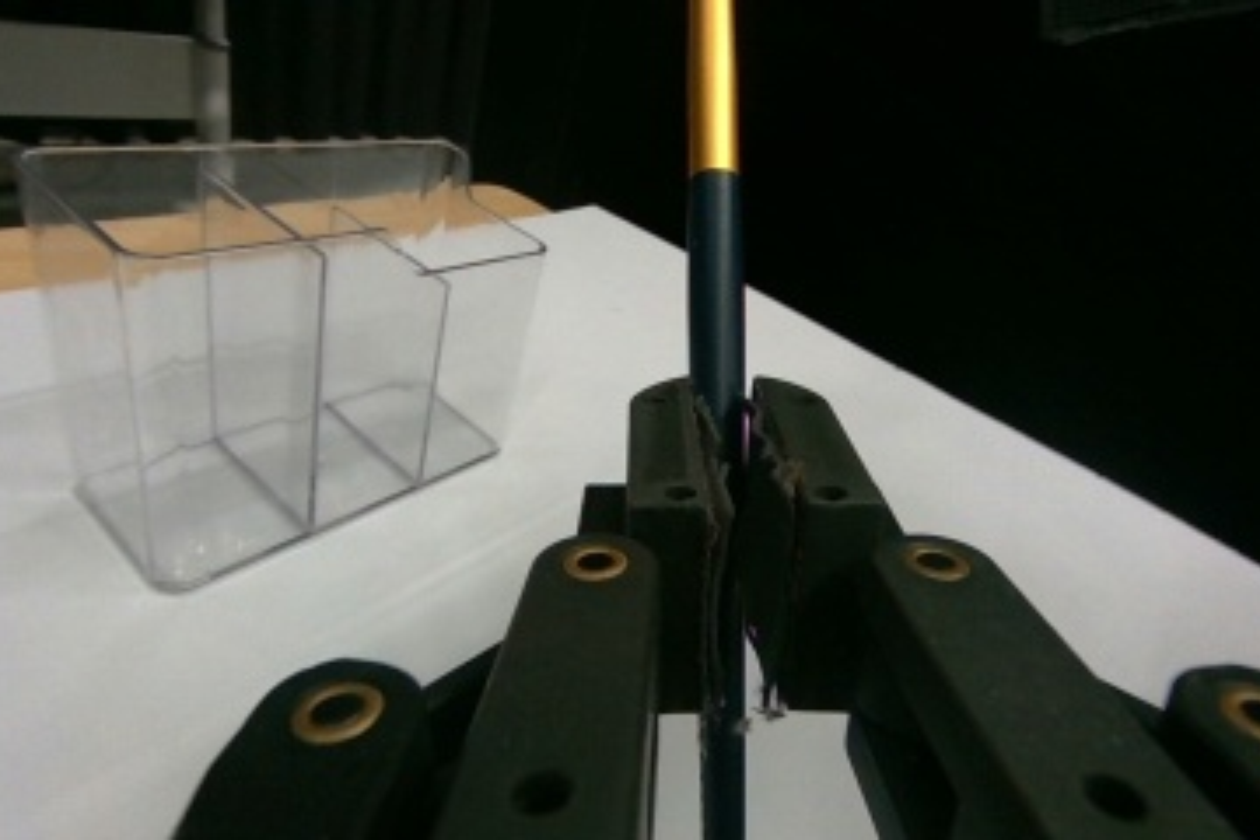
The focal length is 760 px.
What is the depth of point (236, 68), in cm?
196.0
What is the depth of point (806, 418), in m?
0.088
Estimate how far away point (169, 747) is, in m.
0.175
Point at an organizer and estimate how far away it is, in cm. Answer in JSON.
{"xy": [288, 281], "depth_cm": 18.3}
